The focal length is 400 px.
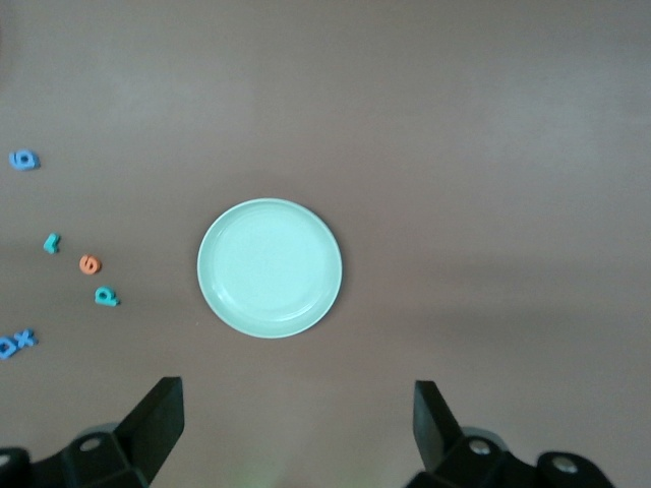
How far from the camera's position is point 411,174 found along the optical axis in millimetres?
534

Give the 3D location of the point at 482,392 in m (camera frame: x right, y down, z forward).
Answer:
(0.236, 0.225, 0.598)

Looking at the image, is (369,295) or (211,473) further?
(211,473)

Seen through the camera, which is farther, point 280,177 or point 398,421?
point 398,421

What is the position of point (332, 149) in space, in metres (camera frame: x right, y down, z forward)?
(0.005, -0.129, 0.530)

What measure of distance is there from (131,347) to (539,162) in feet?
2.126

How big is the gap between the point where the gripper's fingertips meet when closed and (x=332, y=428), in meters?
0.509

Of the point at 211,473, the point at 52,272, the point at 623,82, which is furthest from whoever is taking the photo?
the point at 211,473

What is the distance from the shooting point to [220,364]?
0.600 m

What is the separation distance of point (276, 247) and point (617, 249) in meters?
0.481

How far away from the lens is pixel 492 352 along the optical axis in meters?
0.584

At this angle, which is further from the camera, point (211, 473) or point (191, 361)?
point (211, 473)

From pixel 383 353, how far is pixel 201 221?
32.9cm

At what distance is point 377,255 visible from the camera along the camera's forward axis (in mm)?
559

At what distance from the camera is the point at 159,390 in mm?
136

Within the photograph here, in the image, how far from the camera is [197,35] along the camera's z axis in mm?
504

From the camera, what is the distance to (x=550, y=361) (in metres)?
0.585

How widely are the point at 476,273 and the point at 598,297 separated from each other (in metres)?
0.182

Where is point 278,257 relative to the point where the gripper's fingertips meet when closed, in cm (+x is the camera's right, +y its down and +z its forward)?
(-6.0, -4.3, 39.3)

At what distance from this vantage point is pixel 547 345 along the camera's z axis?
580 millimetres

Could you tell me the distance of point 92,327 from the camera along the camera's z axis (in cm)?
59.3

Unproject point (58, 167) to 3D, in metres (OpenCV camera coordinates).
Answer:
(-0.376, -0.109, 0.544)

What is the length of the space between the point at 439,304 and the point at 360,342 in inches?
5.07

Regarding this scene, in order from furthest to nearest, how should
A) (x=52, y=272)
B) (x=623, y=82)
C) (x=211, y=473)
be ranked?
(x=211, y=473)
(x=52, y=272)
(x=623, y=82)

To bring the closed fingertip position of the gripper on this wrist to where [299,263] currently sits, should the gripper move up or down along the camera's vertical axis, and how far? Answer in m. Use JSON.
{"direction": "up", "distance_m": 0.034}

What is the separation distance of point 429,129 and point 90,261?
0.514 meters

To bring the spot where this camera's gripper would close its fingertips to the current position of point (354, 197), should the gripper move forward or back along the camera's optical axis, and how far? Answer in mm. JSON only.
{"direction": "forward", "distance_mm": 379}
